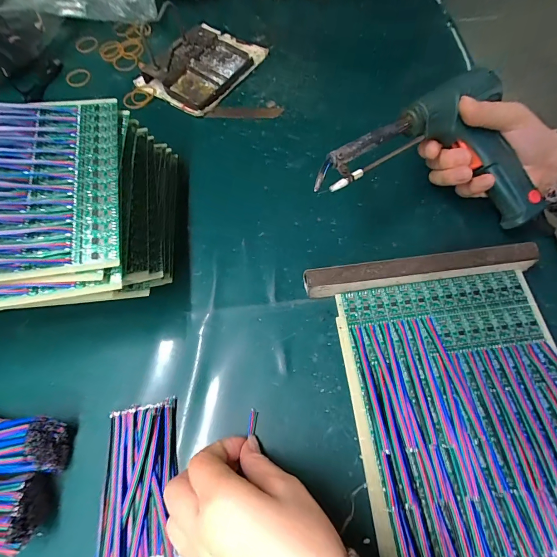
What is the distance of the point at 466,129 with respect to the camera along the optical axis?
0.284 meters

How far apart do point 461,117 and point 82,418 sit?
1.330ft

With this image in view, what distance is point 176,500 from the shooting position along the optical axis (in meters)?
0.208

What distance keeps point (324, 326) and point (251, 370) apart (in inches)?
2.97

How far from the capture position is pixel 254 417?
0.876ft

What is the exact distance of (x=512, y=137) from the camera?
11.44 inches

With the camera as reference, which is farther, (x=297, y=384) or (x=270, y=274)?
(x=270, y=274)

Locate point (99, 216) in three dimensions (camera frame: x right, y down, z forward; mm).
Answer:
(-134, -47, 247)

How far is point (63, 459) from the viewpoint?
0.848 ft

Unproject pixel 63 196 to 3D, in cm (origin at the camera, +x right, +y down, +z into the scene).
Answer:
(-16.3, -6.2, 25.0)

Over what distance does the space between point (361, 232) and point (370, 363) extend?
0.444 ft

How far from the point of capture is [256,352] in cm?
29.0

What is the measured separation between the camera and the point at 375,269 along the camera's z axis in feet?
0.936

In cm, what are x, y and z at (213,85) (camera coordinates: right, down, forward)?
(-8.4, -25.1, 43.0)

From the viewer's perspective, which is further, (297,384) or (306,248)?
(306,248)

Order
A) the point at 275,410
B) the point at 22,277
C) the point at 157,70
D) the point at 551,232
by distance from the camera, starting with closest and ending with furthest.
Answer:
the point at 22,277 < the point at 275,410 < the point at 551,232 < the point at 157,70

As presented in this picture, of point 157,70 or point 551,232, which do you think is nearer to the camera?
point 551,232

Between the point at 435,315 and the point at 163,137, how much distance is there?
0.360 m

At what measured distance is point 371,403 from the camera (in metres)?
0.258

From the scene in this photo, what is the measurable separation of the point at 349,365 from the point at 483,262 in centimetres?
14.5

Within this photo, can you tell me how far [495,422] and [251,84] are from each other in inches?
18.09

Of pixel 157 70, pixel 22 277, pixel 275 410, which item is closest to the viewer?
pixel 22 277

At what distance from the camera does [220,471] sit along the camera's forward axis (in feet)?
0.652
